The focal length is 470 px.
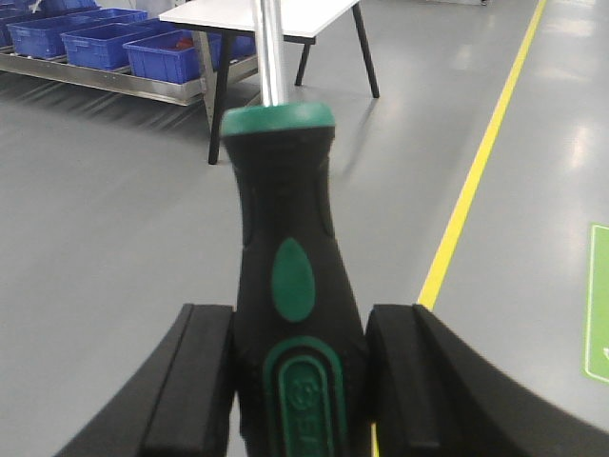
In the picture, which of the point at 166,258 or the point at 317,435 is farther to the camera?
the point at 166,258

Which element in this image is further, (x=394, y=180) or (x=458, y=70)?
(x=458, y=70)

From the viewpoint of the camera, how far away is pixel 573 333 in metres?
1.467

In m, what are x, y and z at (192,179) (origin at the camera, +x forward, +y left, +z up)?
(2.195, 0.521, 0.154)

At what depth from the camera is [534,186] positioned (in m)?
2.065

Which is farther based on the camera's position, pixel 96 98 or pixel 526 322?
pixel 96 98

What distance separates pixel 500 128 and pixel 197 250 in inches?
65.94

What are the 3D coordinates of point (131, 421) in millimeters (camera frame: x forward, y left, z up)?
(74, 27, -32)

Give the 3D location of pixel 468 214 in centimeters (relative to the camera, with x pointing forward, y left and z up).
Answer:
(192.7, -66.8, -0.9)

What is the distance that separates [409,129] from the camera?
8.174ft

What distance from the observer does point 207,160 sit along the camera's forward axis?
232.1 centimetres

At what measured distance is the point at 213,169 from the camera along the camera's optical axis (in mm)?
2254

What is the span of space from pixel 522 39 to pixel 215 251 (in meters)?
2.921

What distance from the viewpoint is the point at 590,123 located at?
2486 mm

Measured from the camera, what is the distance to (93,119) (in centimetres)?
271.9

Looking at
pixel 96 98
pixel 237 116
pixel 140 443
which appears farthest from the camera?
pixel 96 98

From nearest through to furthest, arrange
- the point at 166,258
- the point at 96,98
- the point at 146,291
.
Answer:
1. the point at 146,291
2. the point at 166,258
3. the point at 96,98

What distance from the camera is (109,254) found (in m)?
1.814

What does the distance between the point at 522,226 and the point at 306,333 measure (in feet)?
6.439

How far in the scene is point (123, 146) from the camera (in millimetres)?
2470

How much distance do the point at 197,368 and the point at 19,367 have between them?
164.3cm

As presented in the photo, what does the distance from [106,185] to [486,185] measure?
172.1 cm

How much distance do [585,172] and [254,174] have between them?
7.902 ft
